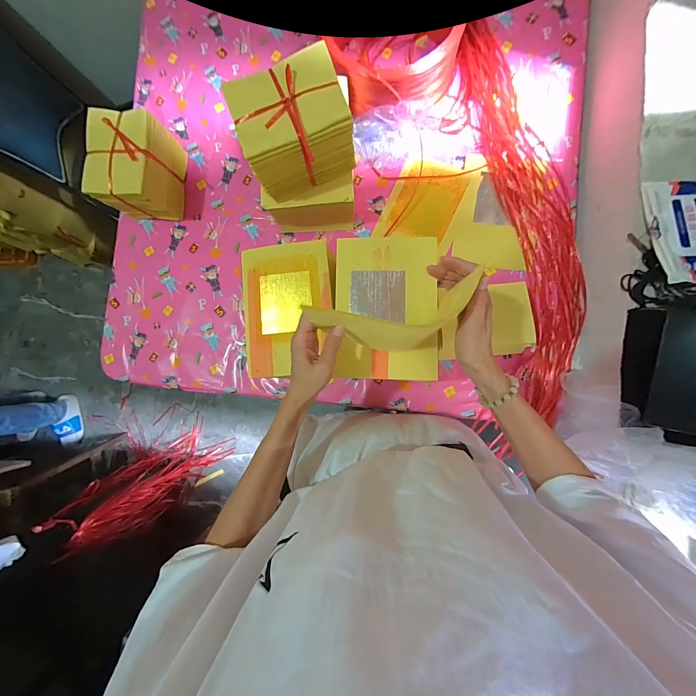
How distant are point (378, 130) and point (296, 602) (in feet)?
2.421

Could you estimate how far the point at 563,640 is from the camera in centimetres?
16.2

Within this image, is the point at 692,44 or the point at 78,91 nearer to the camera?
the point at 692,44

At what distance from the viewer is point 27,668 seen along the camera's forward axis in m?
0.940

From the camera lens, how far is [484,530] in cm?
22.2

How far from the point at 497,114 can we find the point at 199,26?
2.295ft

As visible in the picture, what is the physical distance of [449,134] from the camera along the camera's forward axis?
0.653 m

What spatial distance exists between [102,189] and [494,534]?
793mm

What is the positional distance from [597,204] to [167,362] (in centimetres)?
91.8

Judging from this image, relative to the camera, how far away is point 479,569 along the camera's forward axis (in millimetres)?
194

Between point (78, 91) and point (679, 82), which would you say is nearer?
point (679, 82)

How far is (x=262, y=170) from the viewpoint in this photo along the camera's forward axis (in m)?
0.468

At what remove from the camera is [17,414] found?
121.8 centimetres

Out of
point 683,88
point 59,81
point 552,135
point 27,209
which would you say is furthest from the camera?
point 27,209

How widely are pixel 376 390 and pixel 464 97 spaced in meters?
0.636

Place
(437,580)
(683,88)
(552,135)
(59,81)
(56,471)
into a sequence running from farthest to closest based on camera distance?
(56,471) → (59,81) → (552,135) → (683,88) → (437,580)

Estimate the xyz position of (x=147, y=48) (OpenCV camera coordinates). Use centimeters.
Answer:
(-45.7, -68.2, 70.5)

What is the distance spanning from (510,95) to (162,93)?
76.4cm

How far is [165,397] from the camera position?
1444 mm

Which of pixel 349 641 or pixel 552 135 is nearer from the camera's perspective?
pixel 349 641

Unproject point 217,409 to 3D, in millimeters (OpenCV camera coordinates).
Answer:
(-605, 283, 1432)

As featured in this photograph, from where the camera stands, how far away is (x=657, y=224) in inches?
17.56

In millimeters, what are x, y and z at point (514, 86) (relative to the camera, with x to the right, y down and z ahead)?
(344, -539, 638)
